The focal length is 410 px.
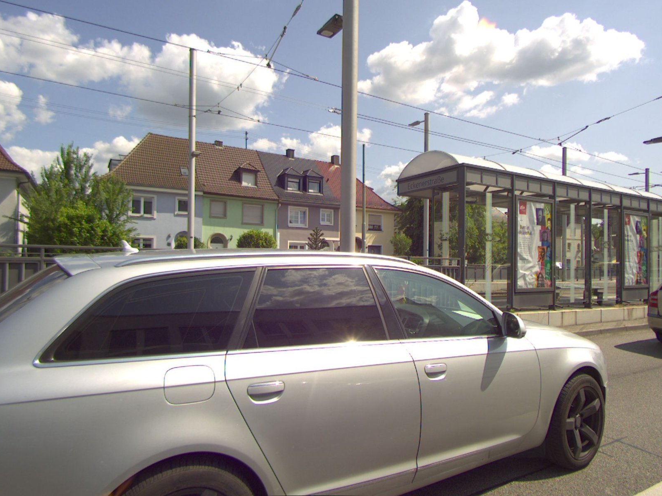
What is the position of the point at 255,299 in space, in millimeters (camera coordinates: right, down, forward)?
(-617, 401, 3290)

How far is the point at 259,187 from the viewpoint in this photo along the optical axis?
33826mm

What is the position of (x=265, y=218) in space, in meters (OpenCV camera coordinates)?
(-5.38, -2.31, 33.34)

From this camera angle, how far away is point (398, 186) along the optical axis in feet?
28.9

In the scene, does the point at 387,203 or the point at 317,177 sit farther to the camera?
the point at 387,203

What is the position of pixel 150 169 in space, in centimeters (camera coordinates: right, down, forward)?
(-1333, -554, 2959)

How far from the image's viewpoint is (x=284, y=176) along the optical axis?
117ft

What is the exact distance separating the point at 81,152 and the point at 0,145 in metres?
7.45

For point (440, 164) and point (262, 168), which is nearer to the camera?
point (440, 164)

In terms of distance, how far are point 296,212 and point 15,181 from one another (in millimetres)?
19728

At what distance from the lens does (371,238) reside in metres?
39.2

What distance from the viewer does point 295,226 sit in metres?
34.8

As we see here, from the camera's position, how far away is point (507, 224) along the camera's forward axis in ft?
26.7

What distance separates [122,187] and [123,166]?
1.92m

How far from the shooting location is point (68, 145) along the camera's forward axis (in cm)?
2562

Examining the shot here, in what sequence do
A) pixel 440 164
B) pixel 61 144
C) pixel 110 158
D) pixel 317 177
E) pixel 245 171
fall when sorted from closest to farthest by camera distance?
1. pixel 440 164
2. pixel 61 144
3. pixel 110 158
4. pixel 245 171
5. pixel 317 177

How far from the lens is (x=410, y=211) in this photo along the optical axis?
39256 millimetres

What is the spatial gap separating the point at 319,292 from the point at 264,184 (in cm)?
3234

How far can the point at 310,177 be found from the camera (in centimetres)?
3684

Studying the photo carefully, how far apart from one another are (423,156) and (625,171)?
34625 millimetres

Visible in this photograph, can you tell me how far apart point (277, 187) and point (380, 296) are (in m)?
32.4

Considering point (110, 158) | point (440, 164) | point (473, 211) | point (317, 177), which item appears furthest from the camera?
point (473, 211)

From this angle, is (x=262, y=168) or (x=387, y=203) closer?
(x=262, y=168)
